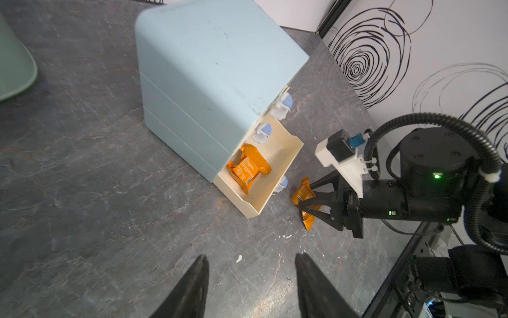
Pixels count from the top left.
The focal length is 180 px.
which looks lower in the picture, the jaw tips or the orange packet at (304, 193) the jaw tips
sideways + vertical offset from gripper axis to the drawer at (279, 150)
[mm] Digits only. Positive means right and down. [+59, +66]
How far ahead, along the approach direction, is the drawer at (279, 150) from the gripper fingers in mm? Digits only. 285
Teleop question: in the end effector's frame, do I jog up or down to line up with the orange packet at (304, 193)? down
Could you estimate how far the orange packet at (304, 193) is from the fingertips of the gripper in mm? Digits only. 274
